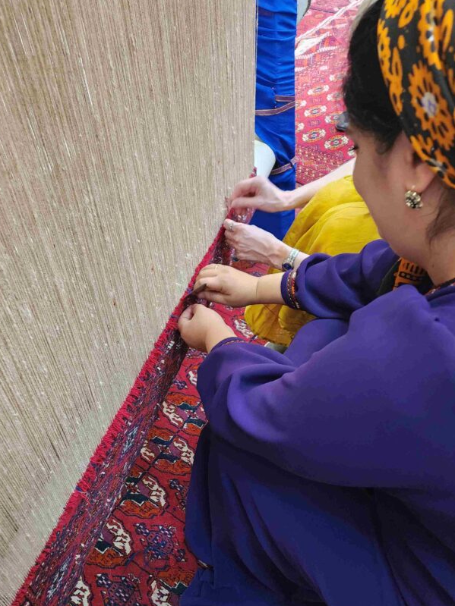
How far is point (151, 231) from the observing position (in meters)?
0.78

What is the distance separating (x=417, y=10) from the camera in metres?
0.55

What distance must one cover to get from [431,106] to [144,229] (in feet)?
1.26

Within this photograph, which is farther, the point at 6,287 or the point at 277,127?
the point at 277,127

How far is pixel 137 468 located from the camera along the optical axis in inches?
55.1

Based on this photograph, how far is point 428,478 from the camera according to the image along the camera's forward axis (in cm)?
63

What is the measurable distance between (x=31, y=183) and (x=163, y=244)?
0.36m

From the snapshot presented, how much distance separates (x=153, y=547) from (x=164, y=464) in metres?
0.22

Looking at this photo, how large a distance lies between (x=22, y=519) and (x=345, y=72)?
0.65m

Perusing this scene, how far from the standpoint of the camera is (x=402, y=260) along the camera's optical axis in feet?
2.92

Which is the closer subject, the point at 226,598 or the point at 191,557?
the point at 226,598

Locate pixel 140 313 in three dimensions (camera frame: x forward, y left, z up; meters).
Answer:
(0.82, 0.13, -0.02)

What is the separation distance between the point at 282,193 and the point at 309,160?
1281 millimetres

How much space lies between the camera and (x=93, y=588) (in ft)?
3.87

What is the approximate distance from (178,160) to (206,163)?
142 millimetres

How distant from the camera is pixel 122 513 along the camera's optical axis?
1322mm

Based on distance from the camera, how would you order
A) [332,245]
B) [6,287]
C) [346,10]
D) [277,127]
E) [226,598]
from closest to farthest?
[6,287]
[226,598]
[332,245]
[277,127]
[346,10]

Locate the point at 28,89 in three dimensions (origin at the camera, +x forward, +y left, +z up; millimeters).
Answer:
(459, 164, 175)

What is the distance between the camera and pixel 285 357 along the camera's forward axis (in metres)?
0.99

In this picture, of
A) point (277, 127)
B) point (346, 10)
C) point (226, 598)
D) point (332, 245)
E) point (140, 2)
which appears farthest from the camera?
point (346, 10)

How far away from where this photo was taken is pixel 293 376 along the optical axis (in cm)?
71

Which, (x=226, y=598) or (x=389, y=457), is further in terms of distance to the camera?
(x=226, y=598)

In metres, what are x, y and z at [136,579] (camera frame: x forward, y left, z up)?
(1.19, 0.20, -0.61)
